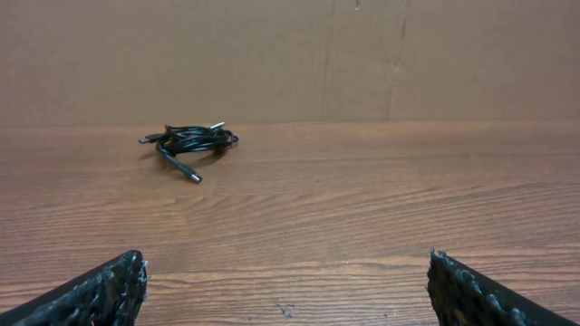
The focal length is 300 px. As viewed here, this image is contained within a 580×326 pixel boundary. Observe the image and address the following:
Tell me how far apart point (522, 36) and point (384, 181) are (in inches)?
18.12

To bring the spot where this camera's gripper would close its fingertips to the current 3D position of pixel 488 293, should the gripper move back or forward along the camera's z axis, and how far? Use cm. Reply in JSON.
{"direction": "back", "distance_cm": 2.7}

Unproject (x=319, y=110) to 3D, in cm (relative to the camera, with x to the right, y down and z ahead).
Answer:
(6.0, -11.2, 61.5)

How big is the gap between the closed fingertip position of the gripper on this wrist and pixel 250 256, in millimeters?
227

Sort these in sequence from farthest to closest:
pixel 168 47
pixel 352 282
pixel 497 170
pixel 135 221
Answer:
pixel 168 47
pixel 497 170
pixel 135 221
pixel 352 282

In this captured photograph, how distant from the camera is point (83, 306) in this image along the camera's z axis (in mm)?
68

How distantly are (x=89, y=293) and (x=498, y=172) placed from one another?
55.4 cm

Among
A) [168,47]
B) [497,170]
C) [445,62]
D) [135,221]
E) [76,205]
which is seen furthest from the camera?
[445,62]

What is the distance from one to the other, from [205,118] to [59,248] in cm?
34.7

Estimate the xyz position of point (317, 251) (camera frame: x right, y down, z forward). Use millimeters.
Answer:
(29, 94, 318)

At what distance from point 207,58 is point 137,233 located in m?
0.35

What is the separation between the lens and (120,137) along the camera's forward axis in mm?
539

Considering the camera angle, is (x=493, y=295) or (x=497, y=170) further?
(x=497, y=170)

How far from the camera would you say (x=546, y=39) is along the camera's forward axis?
1.962ft

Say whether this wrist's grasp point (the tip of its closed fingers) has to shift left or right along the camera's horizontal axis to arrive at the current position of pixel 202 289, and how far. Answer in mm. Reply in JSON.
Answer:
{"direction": "left", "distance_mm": 81}

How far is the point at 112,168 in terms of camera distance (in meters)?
0.45

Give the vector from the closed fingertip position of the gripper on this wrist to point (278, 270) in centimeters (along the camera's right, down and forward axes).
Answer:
(-1.1, 7.3, 20.0)

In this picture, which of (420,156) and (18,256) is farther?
(420,156)

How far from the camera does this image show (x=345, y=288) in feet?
0.92

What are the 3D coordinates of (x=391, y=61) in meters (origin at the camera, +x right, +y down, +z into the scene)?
(0.200, -0.205, 0.585)

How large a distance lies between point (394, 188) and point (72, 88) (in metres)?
0.59

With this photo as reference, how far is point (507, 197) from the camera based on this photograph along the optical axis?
16.22 inches

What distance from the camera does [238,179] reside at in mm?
430

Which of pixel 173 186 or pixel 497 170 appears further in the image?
pixel 497 170

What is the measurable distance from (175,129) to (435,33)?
0.52 meters

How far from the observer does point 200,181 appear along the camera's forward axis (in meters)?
0.42

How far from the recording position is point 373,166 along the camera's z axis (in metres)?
0.47
